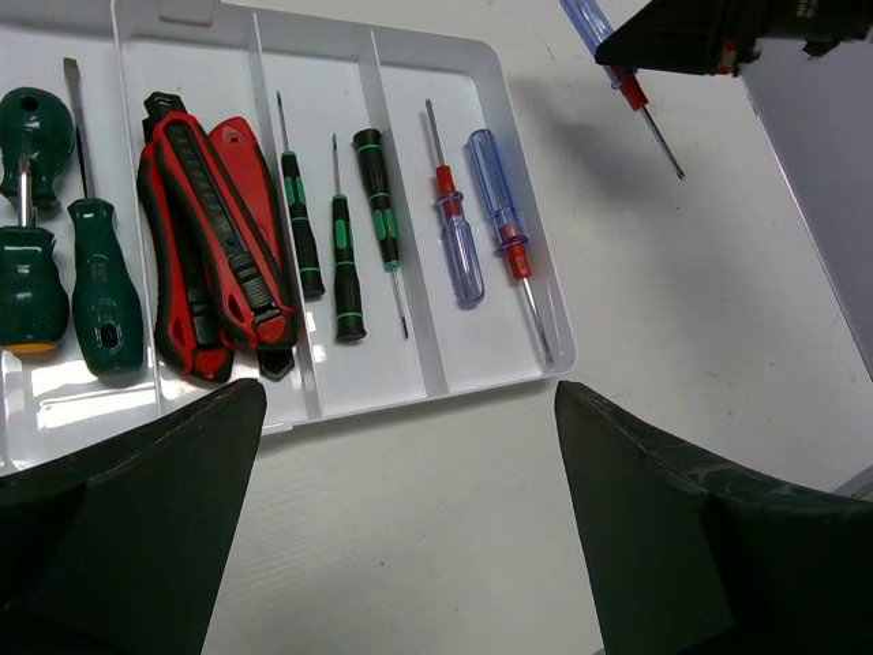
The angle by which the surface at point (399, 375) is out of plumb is 88°.
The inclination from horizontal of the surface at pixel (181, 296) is 2°.
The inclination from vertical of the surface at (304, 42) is 4°.
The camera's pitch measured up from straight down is 29°.
